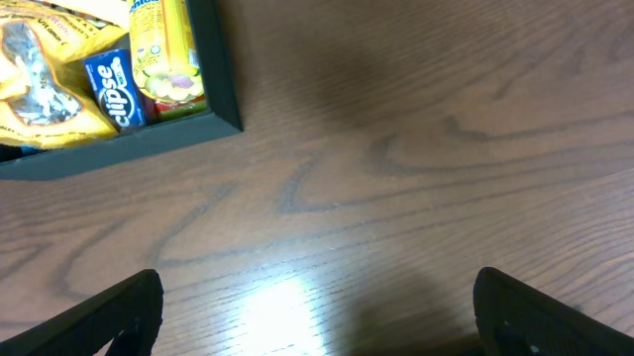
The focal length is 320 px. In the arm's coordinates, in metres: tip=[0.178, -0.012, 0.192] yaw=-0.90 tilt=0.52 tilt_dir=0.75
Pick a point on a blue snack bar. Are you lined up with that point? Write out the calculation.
Blue snack bar: at (122, 102)
Going straight down, the gripper lands at: (325, 232)
Gap right in the image ~ -0.167 m
Gap up in the image ~ 0.110 m
Image right, in the arm's axes = (cos(yaw), sin(yaw)) = (cos(-0.90), sin(-0.90)) = (0.622, -0.783)
Image up, in the arm's axes = (-sin(yaw), cos(yaw)) = (0.783, 0.622)
Move = gap right * image right + gap up * image up = -0.167 * (0.622, -0.783) + 0.110 * (0.783, 0.622) = (-0.018, 0.199) m
Target = tip + move = (0.178, -0.012) + (-0.018, 0.199) = (0.160, 0.187) m
Distance to move = sqrt((-0.018)**2 + 0.199**2) = 0.200 m
Lined up (within 0.02 m)? 0.200 >= 0.02, so no
